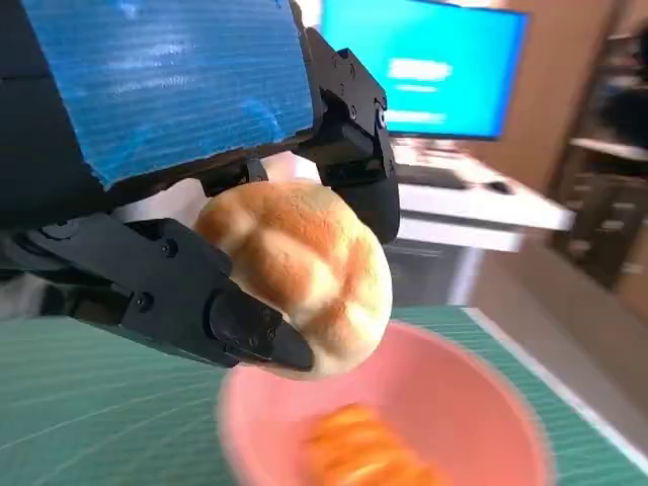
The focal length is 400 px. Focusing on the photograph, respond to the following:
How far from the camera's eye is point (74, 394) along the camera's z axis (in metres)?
0.330

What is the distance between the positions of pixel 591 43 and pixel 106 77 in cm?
379.4

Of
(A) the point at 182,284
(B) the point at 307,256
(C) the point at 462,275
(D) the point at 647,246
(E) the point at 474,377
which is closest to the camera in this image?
(A) the point at 182,284

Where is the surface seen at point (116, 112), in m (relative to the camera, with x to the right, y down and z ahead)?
(-0.028, -0.018, 0.053)

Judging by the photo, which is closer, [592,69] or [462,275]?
[462,275]

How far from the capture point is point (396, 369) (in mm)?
343

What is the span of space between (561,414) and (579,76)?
3432 mm

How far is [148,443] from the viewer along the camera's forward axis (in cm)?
30.0

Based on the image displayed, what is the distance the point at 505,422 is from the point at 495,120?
1044mm

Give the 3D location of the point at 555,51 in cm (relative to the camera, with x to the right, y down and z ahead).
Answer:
(172.6, -144.3, 291.5)

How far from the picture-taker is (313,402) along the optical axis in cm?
33.1

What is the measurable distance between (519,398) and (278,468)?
0.284 meters

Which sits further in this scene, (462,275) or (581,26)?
(581,26)

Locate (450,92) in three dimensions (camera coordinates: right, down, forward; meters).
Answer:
(0.348, -0.418, 1.079)

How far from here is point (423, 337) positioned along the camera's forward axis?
1.113ft

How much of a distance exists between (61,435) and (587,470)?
43.1cm

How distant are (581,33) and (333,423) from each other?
11.869ft

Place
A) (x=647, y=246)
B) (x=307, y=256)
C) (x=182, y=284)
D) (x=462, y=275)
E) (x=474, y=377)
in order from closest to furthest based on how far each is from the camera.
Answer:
1. (x=182, y=284)
2. (x=307, y=256)
3. (x=474, y=377)
4. (x=462, y=275)
5. (x=647, y=246)

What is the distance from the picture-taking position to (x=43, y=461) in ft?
0.900

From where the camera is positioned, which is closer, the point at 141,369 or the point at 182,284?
the point at 182,284

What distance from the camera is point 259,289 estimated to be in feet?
0.411

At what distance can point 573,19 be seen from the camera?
2.839 m

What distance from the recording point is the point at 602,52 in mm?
2934
